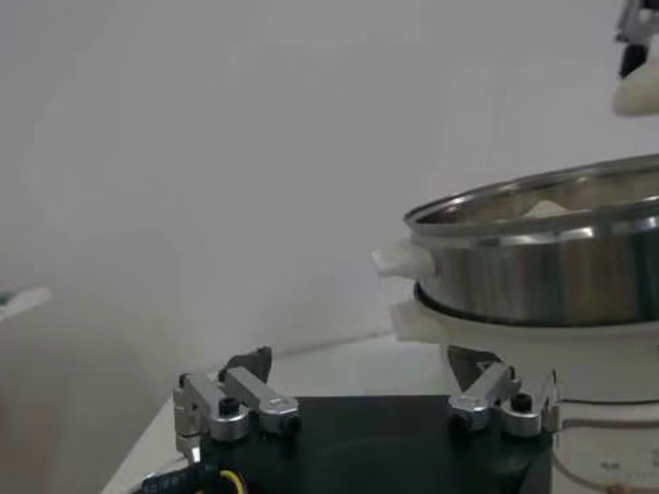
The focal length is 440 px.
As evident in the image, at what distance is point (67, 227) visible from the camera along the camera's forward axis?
71.9cm

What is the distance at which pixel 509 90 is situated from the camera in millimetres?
668

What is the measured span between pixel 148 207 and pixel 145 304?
16.2cm

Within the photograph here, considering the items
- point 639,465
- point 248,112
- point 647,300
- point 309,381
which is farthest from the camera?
point 248,112

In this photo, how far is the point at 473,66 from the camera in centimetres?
66.4

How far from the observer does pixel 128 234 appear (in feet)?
2.361

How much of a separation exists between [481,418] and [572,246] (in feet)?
0.511

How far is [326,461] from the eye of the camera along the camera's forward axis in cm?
14.0

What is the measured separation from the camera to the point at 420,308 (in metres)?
0.378

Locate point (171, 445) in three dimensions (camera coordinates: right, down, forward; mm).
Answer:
(-199, 248, 552)

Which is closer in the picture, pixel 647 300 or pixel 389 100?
pixel 647 300

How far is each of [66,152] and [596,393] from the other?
30.01 inches

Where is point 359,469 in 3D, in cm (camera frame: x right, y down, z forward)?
(0.9, 6.8, 13.4)

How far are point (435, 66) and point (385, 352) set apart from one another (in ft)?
1.444

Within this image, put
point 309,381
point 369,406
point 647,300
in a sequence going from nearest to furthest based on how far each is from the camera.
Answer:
point 369,406 < point 647,300 < point 309,381

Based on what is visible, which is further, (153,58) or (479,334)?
(153,58)

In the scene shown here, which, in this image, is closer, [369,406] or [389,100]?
[369,406]

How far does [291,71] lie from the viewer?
26.44 inches

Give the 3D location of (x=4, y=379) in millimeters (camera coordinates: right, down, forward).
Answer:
(-561, 228, 763)

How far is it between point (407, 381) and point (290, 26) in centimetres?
53.7

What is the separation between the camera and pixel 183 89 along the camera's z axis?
2.228ft

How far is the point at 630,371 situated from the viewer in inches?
10.58

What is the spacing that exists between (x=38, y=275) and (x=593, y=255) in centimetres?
79.8
